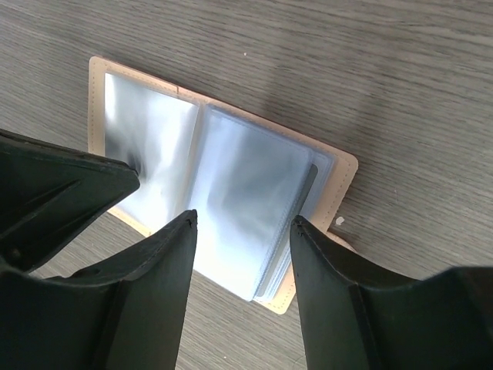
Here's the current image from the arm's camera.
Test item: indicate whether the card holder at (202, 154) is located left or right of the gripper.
left
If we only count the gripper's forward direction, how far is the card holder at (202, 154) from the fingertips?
3.5 cm
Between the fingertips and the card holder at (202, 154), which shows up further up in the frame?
the card holder at (202, 154)
